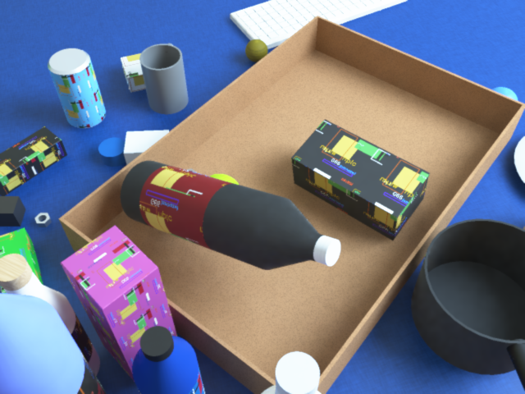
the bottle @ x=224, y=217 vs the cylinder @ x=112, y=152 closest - the bottle
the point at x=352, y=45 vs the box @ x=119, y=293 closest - the box @ x=119, y=293
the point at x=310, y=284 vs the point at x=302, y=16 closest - the point at x=310, y=284
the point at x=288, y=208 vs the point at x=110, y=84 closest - the point at x=288, y=208
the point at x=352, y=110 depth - 0.990 m
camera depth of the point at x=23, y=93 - 1.029 m
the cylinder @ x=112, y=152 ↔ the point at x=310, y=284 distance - 0.382 m
